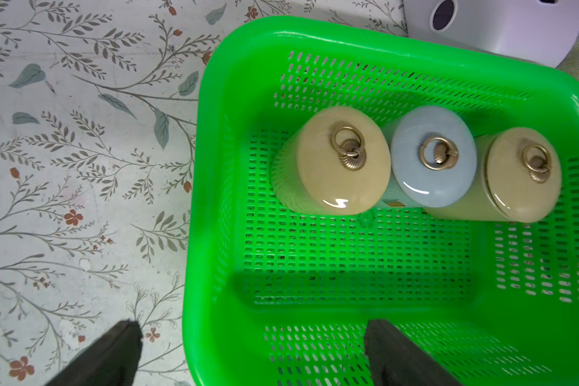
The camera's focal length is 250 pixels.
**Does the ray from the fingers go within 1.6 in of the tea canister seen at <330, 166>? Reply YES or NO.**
NO

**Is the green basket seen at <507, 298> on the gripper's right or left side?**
right

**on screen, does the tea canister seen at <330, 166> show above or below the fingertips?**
above

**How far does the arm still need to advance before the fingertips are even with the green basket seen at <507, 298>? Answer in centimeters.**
13.7

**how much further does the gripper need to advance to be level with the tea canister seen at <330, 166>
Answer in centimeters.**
10.6

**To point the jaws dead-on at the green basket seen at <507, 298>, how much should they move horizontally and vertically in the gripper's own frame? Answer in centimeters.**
right: 27.9, then down: 14.0

